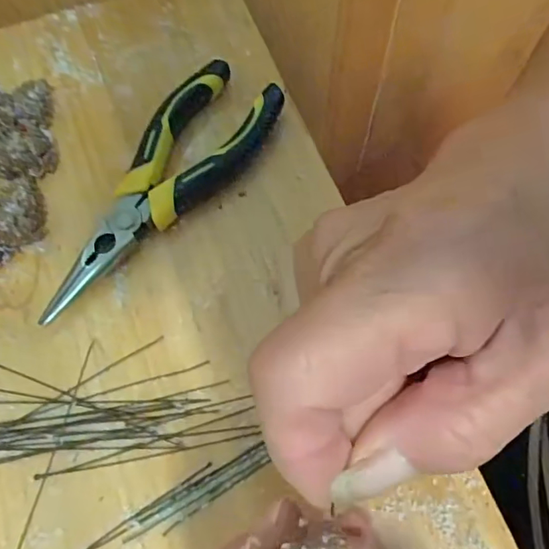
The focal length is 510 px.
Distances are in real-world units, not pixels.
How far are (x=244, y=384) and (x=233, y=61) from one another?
189mm

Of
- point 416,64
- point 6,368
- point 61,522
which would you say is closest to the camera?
point 61,522

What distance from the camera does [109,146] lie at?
0.900 feet

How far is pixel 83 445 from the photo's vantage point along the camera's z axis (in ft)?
0.703

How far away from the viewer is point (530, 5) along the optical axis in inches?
23.23

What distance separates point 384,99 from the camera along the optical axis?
690 mm

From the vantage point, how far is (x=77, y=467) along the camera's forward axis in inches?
8.33

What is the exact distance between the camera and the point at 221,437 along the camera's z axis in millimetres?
216

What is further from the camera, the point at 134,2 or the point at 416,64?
the point at 416,64

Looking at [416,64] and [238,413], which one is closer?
[238,413]

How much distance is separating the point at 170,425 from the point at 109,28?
9.28 inches

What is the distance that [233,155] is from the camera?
0.849 ft

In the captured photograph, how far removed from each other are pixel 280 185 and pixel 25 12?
1.609ft

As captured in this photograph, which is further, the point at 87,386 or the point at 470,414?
the point at 87,386

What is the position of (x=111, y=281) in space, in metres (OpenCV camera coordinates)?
(-0.078, 0.003, 0.242)

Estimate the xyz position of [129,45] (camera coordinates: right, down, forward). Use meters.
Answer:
(-0.086, -0.136, 0.300)

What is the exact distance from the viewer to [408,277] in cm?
9.9

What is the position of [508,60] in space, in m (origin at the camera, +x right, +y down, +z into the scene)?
(0.306, -0.280, 0.663)

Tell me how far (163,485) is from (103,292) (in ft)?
0.300

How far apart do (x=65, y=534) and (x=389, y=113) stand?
2.149ft

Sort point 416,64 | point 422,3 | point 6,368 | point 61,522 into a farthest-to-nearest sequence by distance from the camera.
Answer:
point 416,64 → point 422,3 → point 6,368 → point 61,522

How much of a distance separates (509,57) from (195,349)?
63.2 cm

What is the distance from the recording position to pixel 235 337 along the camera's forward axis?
0.233 m
